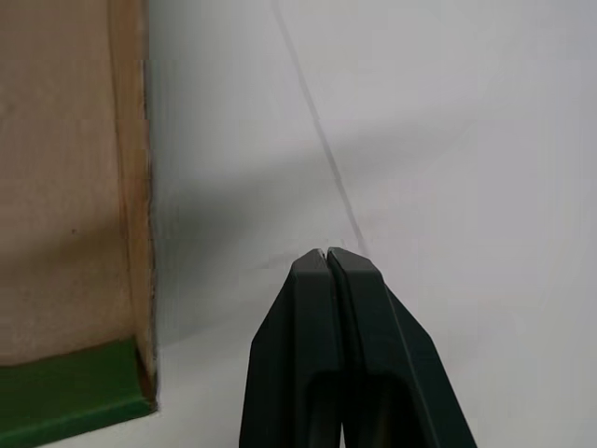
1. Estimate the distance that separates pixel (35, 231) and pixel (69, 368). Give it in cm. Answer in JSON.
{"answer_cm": 4.4}
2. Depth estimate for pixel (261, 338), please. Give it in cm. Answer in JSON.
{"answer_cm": 6.7}
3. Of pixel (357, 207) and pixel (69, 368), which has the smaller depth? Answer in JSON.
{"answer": "pixel (69, 368)"}
